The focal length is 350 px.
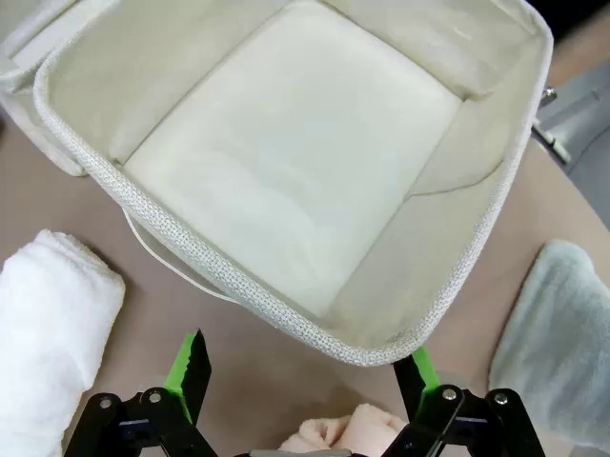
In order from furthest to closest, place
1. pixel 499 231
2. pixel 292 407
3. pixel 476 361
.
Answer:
pixel 499 231 → pixel 476 361 → pixel 292 407

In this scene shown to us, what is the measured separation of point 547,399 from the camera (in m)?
0.185

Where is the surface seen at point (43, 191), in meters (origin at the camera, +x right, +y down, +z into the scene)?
(-0.222, -0.038, 0.232)

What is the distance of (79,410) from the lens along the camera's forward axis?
20.8 centimetres

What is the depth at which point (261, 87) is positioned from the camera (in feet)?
0.898

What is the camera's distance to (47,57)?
0.426ft

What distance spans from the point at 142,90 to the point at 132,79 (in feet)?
0.055

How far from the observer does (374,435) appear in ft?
0.599

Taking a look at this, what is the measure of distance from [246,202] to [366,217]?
93 mm

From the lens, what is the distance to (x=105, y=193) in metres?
0.241

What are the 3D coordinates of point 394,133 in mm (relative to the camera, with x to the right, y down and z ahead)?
(77, -89, 285)

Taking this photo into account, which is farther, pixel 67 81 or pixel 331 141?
pixel 331 141

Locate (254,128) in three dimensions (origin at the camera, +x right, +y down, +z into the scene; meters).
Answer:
(-0.041, -0.086, 0.266)

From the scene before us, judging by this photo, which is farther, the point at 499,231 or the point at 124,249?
the point at 499,231

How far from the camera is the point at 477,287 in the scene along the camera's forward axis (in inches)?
10.90

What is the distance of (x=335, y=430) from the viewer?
199 millimetres

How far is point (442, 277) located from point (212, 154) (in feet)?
0.641

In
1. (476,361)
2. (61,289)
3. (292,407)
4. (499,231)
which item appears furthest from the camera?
(499,231)

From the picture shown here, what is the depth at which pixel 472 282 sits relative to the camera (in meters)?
0.277

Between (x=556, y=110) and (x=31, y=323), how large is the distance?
2.155 meters

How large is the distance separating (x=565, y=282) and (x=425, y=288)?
0.198 metres

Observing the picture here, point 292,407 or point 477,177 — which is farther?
point 292,407

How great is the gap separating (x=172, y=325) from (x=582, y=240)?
433 mm
